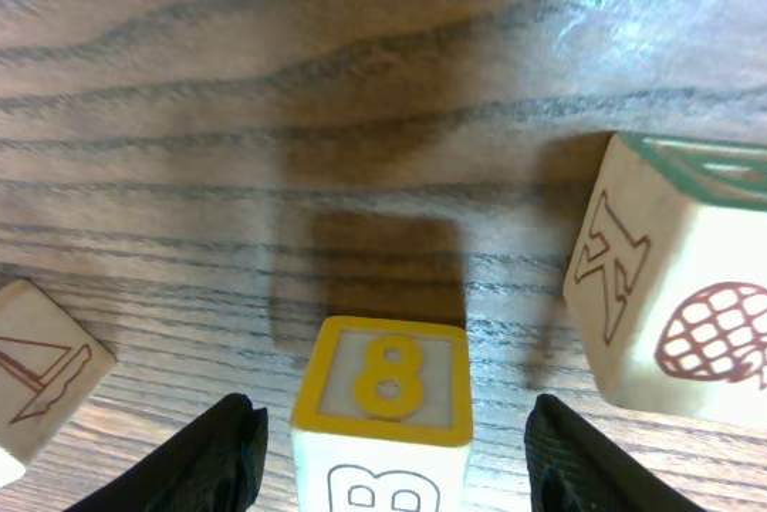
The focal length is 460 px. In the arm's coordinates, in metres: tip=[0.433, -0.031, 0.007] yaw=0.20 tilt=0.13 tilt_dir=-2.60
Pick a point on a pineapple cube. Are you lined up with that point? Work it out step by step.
Pineapple cube: at (712, 307)
Spot straight below the gripper: (374, 420)
Gap right in the picture ≈ 0.042 m
Gap up in the picture ≈ 0.046 m
Picture right, in the arm's axes = (cos(yaw), sin(yaw)) = (cos(0.20), sin(0.20)) = (0.980, 0.199)
Picture up, in the arm's axes = (-sin(yaw), cos(yaw)) = (-0.199, 0.980)
Move = gap right · picture right + gap up · picture up = 0.042 · (0.980, 0.199) + 0.046 · (-0.199, 0.980) = (0.032, 0.053) m
Goal = tip + move = (0.433, -0.031) + (0.032, 0.053) = (0.465, 0.022) m
Distance to move = √(0.032² + 0.053²) = 0.062 m
Lined up (within 0.02 m)? 0.062 ≥ 0.02, so no
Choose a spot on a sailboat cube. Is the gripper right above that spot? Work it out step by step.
Sailboat cube: at (10, 373)
Spot straight below the gripper: (374, 420)
Gap right in the picture ≈ -0.074 m
Gap up in the picture ≈ 0.010 m
Picture right, in the arm's axes = (cos(yaw), sin(yaw)) = (cos(0.20), sin(0.20)) = (0.980, 0.199)
Picture up, in the arm's axes = (-sin(yaw), cos(yaw)) = (-0.199, 0.980)
Move = gap right · picture right + gap up · picture up = -0.074 · (0.980, 0.199) + 0.010 · (-0.199, 0.980) = (-0.075, -0.005) m
Goal = tip + move = (0.433, -0.031) + (-0.075, -0.005) = (0.358, -0.036) m
Distance to move = √((-0.075)² + (-0.005)²) = 0.075 m
Lined up (within 0.02 m)? 0.075 ≥ 0.02, so no
